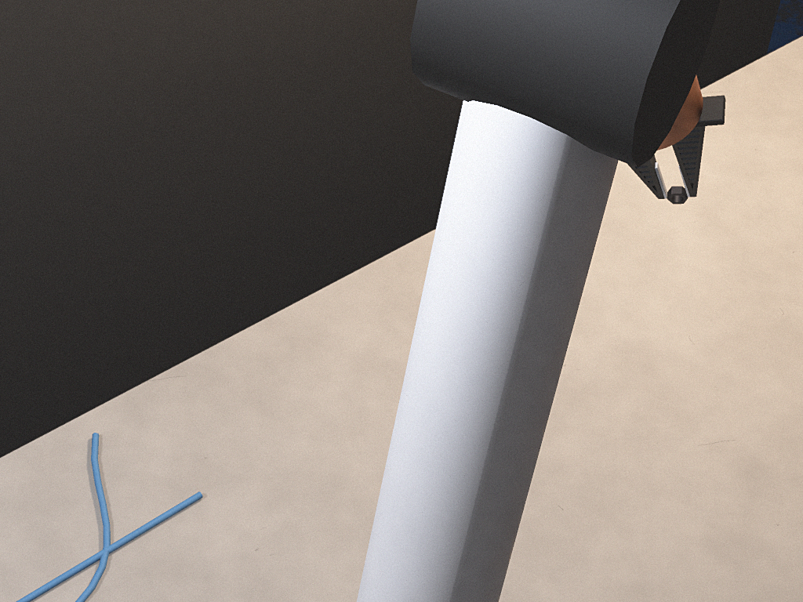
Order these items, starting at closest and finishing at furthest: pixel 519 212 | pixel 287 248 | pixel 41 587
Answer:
pixel 519 212 → pixel 41 587 → pixel 287 248

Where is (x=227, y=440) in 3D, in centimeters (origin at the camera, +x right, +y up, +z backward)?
(-13.7, -11.0, -145.8)

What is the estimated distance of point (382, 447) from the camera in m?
1.464

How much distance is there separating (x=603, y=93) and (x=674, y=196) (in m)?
0.501

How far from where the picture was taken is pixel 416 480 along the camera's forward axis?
1.000m

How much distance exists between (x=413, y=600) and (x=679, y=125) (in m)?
0.371

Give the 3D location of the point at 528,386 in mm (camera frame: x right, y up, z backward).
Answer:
(66, -44, -958)

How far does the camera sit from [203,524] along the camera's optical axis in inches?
55.10

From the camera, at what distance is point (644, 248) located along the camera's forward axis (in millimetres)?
1643

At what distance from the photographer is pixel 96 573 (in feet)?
4.448

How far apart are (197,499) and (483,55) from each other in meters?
0.650

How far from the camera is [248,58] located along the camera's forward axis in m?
1.744

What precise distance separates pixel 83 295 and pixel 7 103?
275 mm

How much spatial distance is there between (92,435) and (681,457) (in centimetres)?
46.7

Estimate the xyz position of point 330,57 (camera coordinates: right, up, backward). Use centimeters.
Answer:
(-7.0, 24.0, -182.4)

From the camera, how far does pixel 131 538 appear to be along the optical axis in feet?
4.531

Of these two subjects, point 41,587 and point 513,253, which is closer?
point 513,253

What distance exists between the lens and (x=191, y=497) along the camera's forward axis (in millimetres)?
1410

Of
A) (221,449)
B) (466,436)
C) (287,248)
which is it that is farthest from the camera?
(287,248)

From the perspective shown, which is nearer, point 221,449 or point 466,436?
point 466,436

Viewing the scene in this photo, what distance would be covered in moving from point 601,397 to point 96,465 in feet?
1.354

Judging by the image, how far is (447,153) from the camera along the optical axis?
2.060m

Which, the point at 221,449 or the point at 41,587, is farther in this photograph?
the point at 221,449
